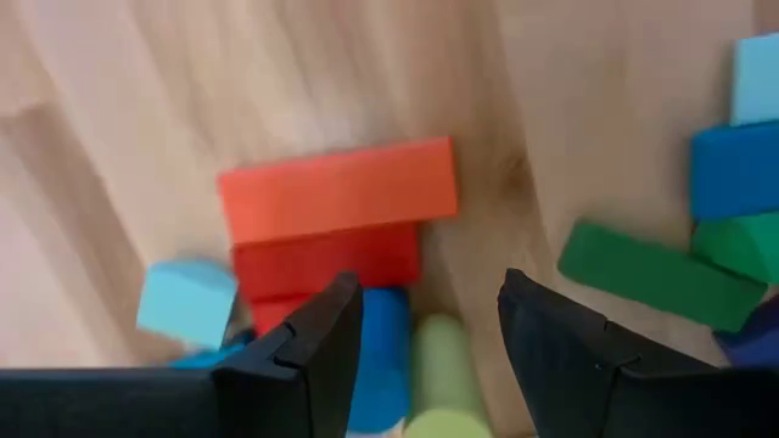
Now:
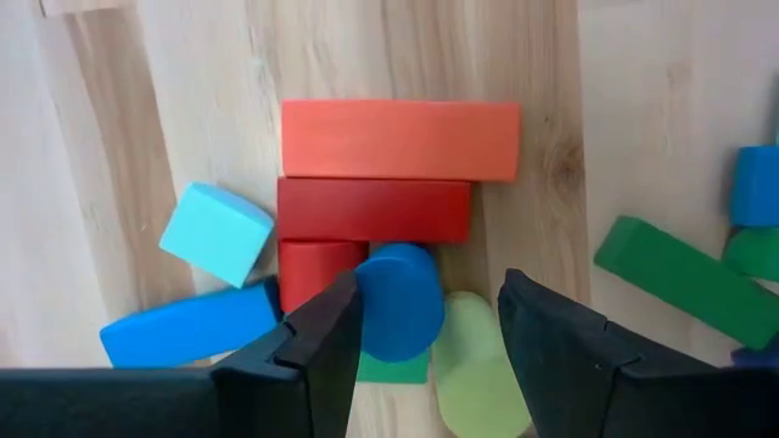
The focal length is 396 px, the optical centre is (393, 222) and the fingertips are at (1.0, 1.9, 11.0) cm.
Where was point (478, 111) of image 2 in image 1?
[409, 151]
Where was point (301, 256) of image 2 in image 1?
[270, 313]
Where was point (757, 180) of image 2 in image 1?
[712, 169]
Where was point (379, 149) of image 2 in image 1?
[320, 206]
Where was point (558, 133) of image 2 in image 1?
[499, 149]
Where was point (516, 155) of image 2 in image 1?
[454, 189]
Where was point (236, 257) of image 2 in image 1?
[210, 320]
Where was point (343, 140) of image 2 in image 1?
[284, 203]
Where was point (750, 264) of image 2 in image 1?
[716, 253]
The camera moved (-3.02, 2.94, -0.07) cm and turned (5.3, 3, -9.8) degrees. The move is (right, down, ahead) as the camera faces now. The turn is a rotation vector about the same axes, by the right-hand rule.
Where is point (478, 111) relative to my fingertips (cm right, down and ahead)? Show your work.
Same point in image 1: (409, 151)
Lens distortion: small
Without the rotation = (409, 151) rotated by (-5.3, -3, 9.8) degrees = (397, 190)
Shift in x = 397 - 478 = -81 px
Pixels from centre = 397 - 393 = 4 px
Depth = (focal length * move right - pixels from centre * move ahead) / shift = (396 * (-3.02) - 4 * (-0.07)) / (-81) = (-1195.92 - (-0.28)) / (-81) = -1195.64 / (-81) = 14.8 cm
Right of the camera = (x - centre x) * depth / focal length = (478 - 393) * 14.8 / 396 = 3.2 cm
Down from the camera = (y - centre y) * depth / focal length = (111 - 222) * 14.8 / 396 = -4.1 cm
Offset = (right, down, depth) - fingertips = (3.2, -4.1, 14.8) - (1.0, 1.9, 11.0) = (2.2, -6.0, 3.8) cm
Between the fingers? no
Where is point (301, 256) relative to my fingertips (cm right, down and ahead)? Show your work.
Same point in image 1: (270, 313)
Lens distortion: small
Without the rotation = (270, 313) rotated by (-5.3, -3, 9.8) degrees = (226, 329)
Shift in x = 226 - 301 = -75 px
Pixels from centre = 226 - 393 = -167 px
Depth = (focal length * move right - pixels from centre * move ahead) / shift = (396 * (-3.02) - (-167) * (-0.07)) / (-75) = (-1195.92 - 11.69) / (-75) = -1207.61 / (-75) = 16.1 cm
Right of the camera = (x - centre x) * depth / focal length = (301 - 393) * 16.1 / 396 = -3.7 cm
Down from the camera = (y - centre y) * depth / focal length = (256 - 222) * 16.1 / 396 = 1.4 cm
Offset = (right, down, depth) - fingertips = (-3.7, 1.4, 16.1) - (1.0, 1.9, 11.0) = (-4.7, -0.5, 5.1) cm
Between the fingers? no
